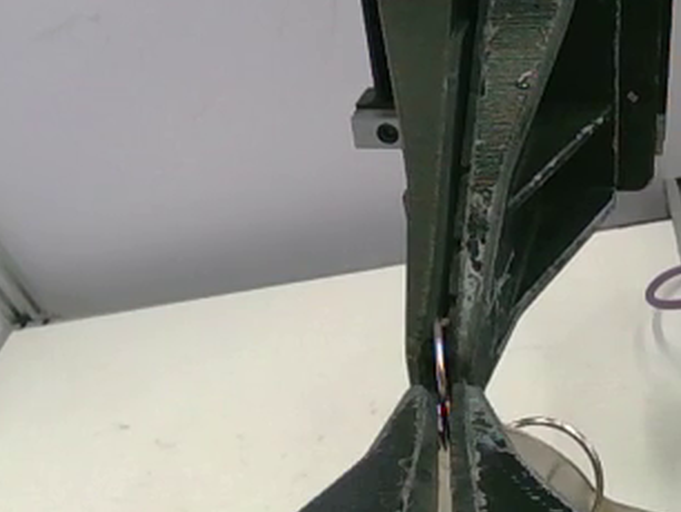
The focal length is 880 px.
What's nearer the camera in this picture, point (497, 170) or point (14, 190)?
point (497, 170)
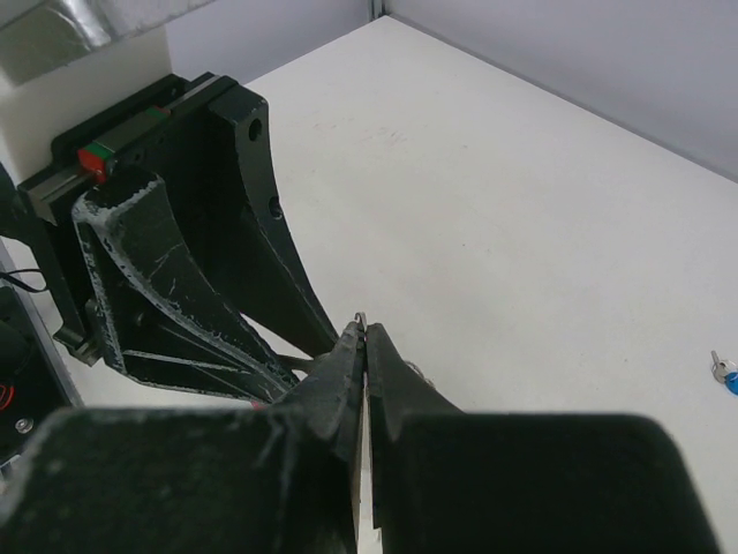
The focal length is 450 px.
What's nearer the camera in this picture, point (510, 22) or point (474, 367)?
point (474, 367)
